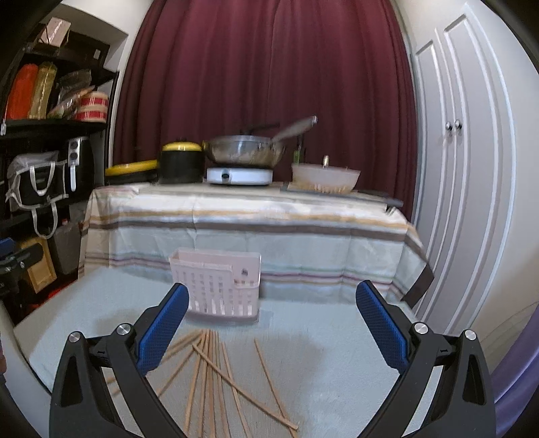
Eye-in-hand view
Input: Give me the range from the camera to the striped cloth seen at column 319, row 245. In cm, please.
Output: 56.0 centimetres
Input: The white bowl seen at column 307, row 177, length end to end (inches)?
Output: 8.4 inches
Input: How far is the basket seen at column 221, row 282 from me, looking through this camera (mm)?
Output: 384 millimetres
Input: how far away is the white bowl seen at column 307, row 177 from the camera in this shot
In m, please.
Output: 0.620 metres
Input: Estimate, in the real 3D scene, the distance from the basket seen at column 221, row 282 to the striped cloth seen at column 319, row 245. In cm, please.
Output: 29.4 centimetres
